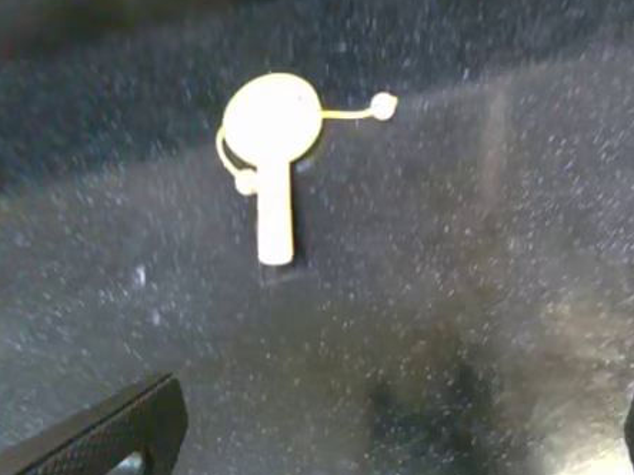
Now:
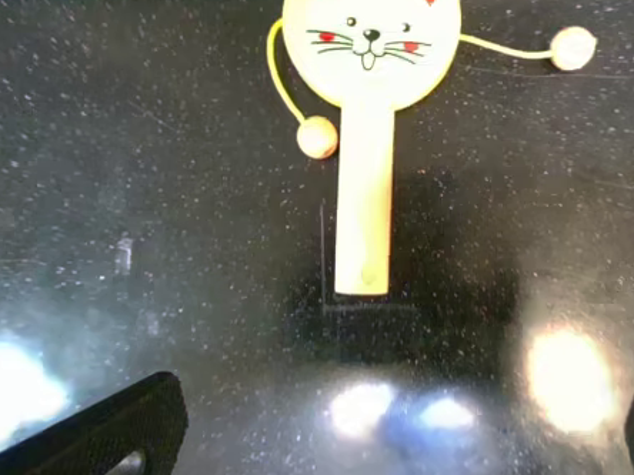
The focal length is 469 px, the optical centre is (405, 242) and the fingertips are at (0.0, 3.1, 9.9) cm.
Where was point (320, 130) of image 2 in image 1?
[247, 178]
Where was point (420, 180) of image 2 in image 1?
[311, 198]
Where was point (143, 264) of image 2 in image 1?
[150, 280]
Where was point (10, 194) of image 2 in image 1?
[75, 254]
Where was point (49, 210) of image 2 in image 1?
[97, 259]
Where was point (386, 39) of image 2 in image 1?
[277, 122]
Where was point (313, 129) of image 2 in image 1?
[243, 177]
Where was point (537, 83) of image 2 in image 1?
[373, 130]
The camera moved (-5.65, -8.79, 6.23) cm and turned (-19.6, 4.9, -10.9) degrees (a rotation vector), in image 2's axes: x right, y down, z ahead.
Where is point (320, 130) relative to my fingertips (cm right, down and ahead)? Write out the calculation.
In image 1: (247, 178)
Lens distortion: small
Corrected for the turn = (247, 178) rotated by (19.6, -4.9, 10.9) degrees = (211, -46)
Shift in y = -46 - 130 = -176 px
Pixels from centre = -46 - 242 = -288 px
Depth = (focal length * move down - pixels from centre * move ahead) / shift = (469 * (-8.79) - (-288) * 6.23) / (-176) = (-4122.51 - (-1794.24)) / (-176) = -2328.27 / (-176) = 13.2 cm
Right of the camera = (x - centre x) * depth / focal length = (320 - 405) * 13.2 / 469 = -2.4 cm
Down from the camera = (y - centre y) * depth / focal length = (130 - 242) * 13.2 / 469 = -3.2 cm
From the fingertips = (right, down, depth) - fingertips = (-2.4, -3.2, 13.2) - (0.0, 3.1, 9.9) = (-2.4, -6.3, 3.3) cm
Between the fingers? no
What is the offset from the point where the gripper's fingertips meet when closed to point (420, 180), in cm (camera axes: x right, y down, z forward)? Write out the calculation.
In image 1: (311, 198)
Lens distortion: small
Corrected for the turn = (311, 198) rotated by (19.6, -4.9, 10.9) degrees = (284, -3)
Shift in y = -3 - 180 = -183 px
Pixels from centre = -3 - 242 = -245 px
Depth = (focal length * move down - pixels from centre * move ahead) / shift = (469 * (-8.79) - (-245) * 6.23) / (-183) = (-4122.51 - (-1526.35)) / (-183) = -2596.16 / (-183) = 14.2 cm
Right of the camera = (x - centre x) * depth / focal length = (420 - 405) * 14.2 / 469 = 0.5 cm
Down from the camera = (y - centre y) * depth / focal length = (180 - 242) * 14.2 / 469 = -1.9 cm
From the fingertips = (right, down, depth) - fingertips = (0.5, -1.9, 14.2) - (0.0, 3.1, 9.9) = (0.5, -5.0, 4.3) cm
Between the fingers? no
